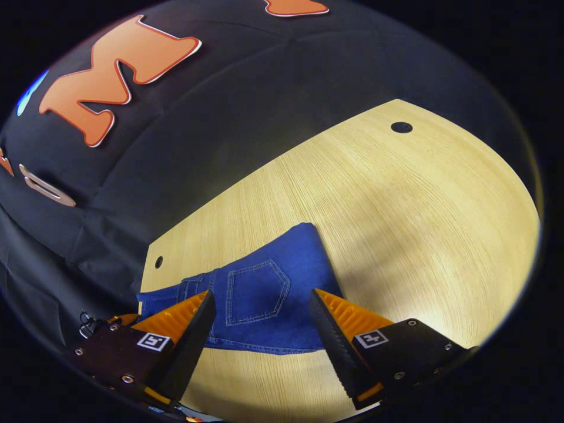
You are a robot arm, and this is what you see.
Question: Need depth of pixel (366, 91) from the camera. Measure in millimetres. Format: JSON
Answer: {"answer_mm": 367}

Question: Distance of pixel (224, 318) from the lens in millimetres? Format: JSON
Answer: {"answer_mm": 252}

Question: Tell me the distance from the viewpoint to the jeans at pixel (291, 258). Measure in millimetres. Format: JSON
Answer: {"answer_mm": 266}

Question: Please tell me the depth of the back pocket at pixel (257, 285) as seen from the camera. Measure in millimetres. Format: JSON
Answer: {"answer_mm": 269}

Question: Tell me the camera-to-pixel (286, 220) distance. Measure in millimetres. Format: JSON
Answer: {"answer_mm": 370}

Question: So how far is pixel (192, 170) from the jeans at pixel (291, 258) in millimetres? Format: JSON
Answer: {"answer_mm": 370}

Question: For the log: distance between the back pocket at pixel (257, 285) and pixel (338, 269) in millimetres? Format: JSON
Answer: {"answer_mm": 128}

